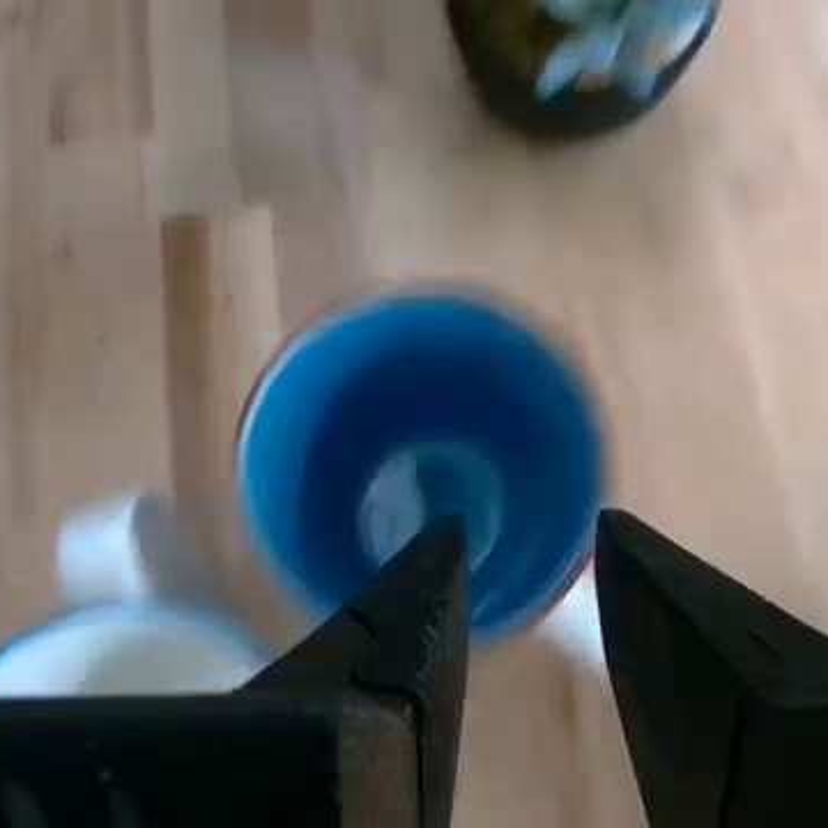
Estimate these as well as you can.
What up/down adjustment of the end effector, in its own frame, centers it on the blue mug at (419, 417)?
Down 34 millimeters.
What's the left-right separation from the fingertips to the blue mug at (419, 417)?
Left 27 millimeters.
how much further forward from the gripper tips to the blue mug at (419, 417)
143 millimeters.
